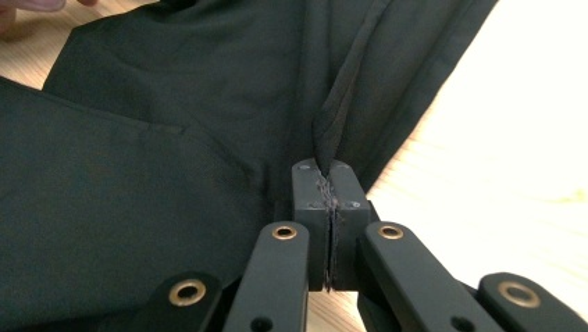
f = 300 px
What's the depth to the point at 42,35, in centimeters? 22.8 centimeters
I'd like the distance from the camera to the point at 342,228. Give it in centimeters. 7.8 centimeters
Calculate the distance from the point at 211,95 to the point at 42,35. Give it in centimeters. 16.7 centimeters
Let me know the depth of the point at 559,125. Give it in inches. 5.4 inches
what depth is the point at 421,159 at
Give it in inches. 5.3 inches
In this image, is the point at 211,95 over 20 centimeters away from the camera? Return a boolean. False
